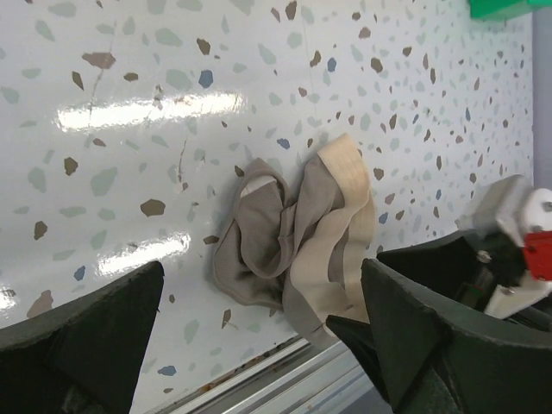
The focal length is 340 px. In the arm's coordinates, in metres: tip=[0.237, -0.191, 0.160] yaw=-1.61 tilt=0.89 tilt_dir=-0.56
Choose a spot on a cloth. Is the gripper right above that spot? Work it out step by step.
Cloth: pixel (288, 254)
Going straight down, the gripper lands at: (170, 222)
Offset right in the image ≈ 0.086 m
Offset up in the image ≈ -0.028 m
Image right, in the arm's axes = (cos(yaw), sin(yaw)) = (cos(-1.61), sin(-1.61)) = (-0.039, -0.999)
Image up, in the arm's axes = (-sin(yaw), cos(yaw)) = (0.999, -0.039)
Move = offset right * image right + offset up * image up = 0.086 * (-0.039, -0.999) + (-0.028) * (0.999, -0.039) = (-0.031, -0.085) m
New position = tip + move = (0.237, -0.191) + (-0.031, -0.085) = (0.206, -0.276) m
Length of the move = sqrt((-0.031)^2 + (-0.085)^2) = 0.090 m
Lined up (within 0.02 m)? 0.090 >= 0.02, so no
